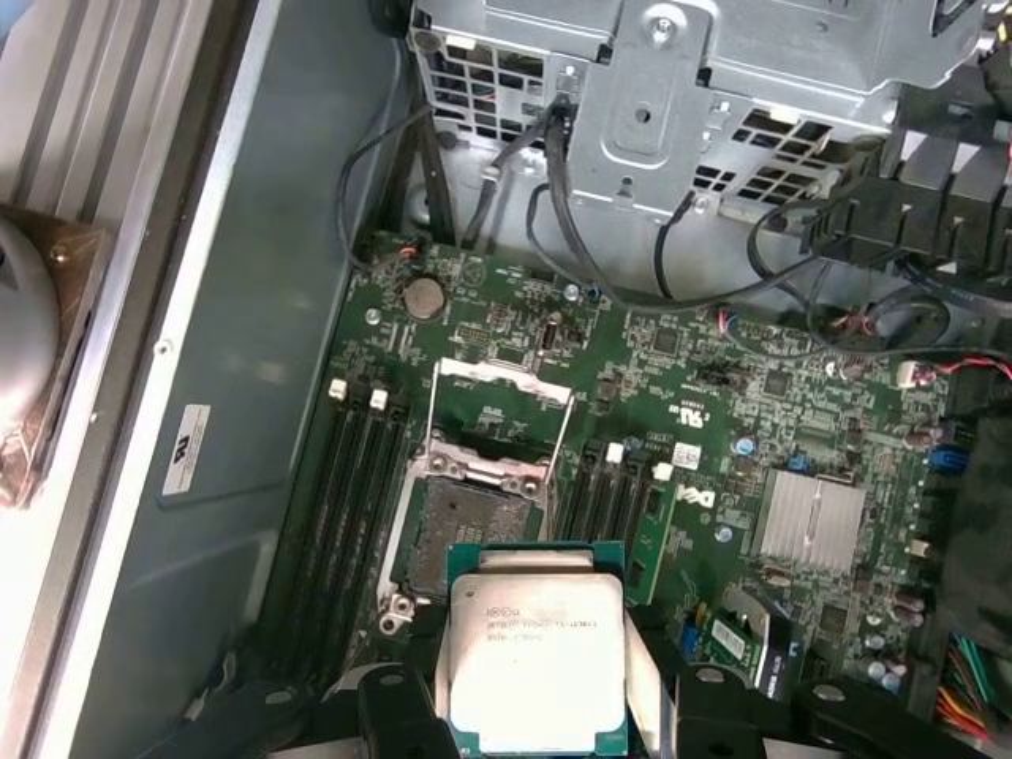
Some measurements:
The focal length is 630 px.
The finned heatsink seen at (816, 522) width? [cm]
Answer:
It's about 4.6 centimeters across.
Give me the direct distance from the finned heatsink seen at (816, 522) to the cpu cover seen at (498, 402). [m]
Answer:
The distance is about 0.163 meters.
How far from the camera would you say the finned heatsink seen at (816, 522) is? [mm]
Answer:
Approximately 298 millimeters.
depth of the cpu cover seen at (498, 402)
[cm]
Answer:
31.4 centimeters, roughly.
